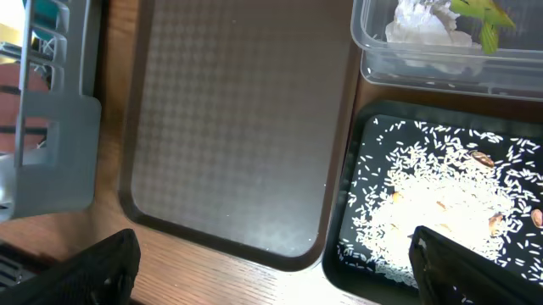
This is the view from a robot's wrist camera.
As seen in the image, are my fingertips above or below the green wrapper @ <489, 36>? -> below
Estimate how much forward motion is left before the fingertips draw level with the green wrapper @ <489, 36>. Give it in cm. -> 11 centimetres
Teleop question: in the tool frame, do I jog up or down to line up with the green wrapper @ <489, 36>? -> up
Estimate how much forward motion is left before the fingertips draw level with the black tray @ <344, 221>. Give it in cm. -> 17 centimetres
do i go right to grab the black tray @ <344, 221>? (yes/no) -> yes
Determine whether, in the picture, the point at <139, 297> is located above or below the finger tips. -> below
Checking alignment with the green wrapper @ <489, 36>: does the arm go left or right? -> right
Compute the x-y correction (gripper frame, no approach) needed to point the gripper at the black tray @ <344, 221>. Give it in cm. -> right by 8 centimetres, down by 12 centimetres
